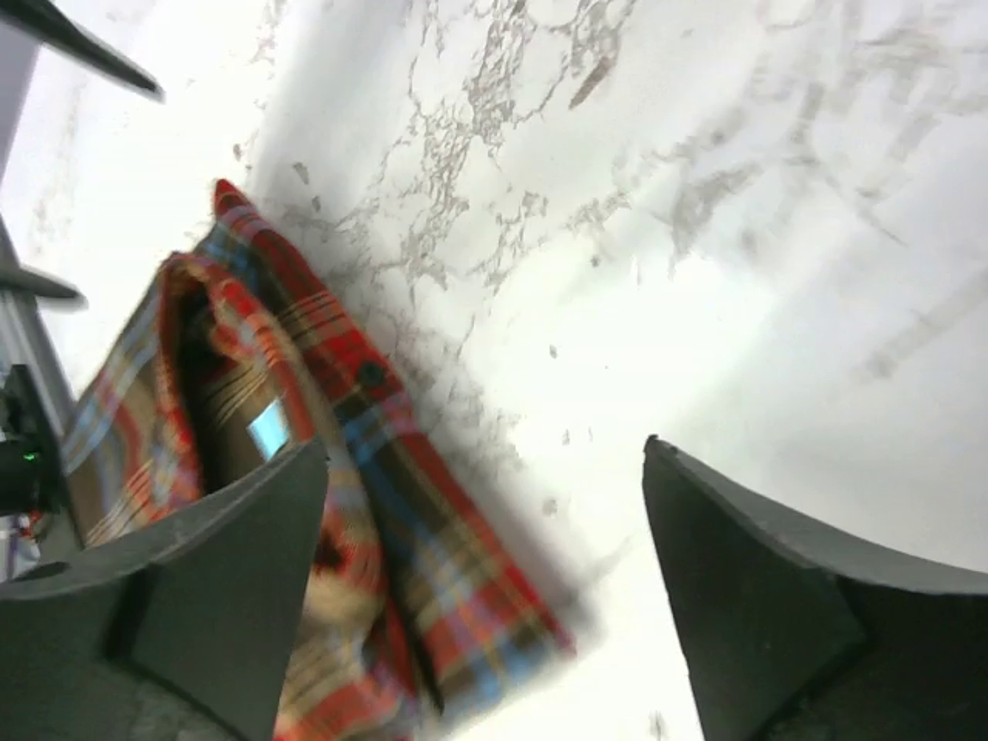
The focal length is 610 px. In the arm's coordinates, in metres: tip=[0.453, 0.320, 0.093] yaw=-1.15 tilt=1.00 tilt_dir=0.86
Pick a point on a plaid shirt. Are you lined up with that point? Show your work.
Plaid shirt: at (355, 417)
Spot straight below the gripper: (610, 428)
Error right in the picture: about -0.094 m
Error up in the picture: about 0.004 m
Picture right, in the arm's axes = (cos(yaw), sin(yaw)) = (cos(-1.15), sin(-1.15)) = (0.408, -0.913)
Picture up, in the arm's axes = (-sin(yaw), cos(yaw)) = (0.913, 0.408)
Move = error right * picture right + error up * picture up = -0.094 * (0.408, -0.913) + 0.004 * (0.913, 0.408) = (-0.035, 0.087) m
New position = tip + move = (0.453, 0.320) + (-0.035, 0.087) = (0.418, 0.407) m
Distance to move = sqrt((-0.035)^2 + 0.087^2) = 0.094 m
Lined up (within 0.02 m)? 0.094 >= 0.02, so no
